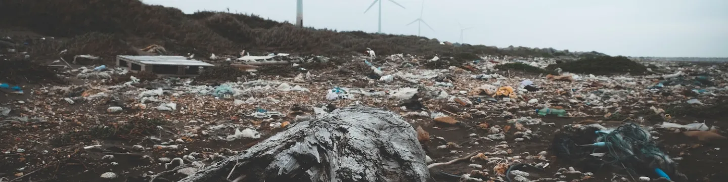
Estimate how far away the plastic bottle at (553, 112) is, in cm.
459.8
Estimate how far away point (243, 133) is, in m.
3.57
